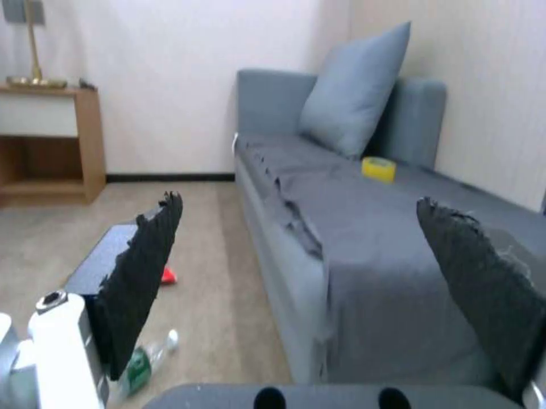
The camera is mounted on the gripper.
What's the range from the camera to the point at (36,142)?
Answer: 160.9 cm
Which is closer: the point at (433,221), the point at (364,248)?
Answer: The point at (433,221)
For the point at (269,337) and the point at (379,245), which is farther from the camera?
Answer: The point at (269,337)
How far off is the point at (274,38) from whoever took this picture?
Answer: 183.0 cm
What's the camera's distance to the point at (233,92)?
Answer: 185.1 cm
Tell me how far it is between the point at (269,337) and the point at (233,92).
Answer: 136.4 cm
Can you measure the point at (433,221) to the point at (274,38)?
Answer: 191.3 cm
